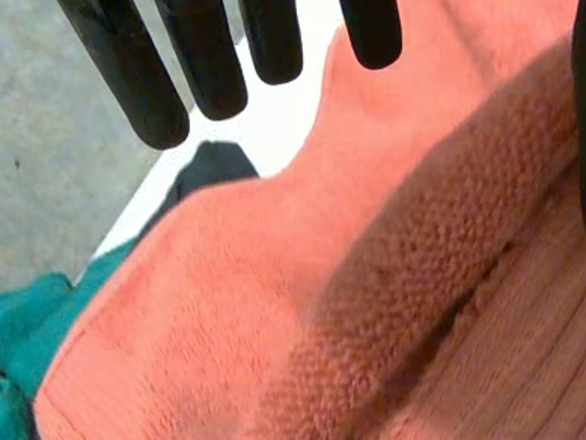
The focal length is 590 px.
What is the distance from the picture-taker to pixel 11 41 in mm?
547

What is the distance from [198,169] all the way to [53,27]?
0.998 feet

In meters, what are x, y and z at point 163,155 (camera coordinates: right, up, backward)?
(-0.126, 0.063, -0.605)

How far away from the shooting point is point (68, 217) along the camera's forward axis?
1.932 ft

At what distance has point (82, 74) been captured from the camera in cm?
57.5

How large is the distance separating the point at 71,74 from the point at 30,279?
19.4cm

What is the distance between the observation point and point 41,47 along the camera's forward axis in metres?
0.557

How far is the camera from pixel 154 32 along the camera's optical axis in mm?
598

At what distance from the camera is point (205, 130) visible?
0.537 metres

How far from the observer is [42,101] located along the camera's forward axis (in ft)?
1.851

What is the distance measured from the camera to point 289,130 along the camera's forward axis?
375mm

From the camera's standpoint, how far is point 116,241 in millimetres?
558

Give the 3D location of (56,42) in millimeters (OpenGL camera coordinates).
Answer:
(-212, 160, -562)

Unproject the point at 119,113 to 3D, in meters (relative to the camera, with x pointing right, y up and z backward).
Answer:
(-0.165, 0.103, -0.594)
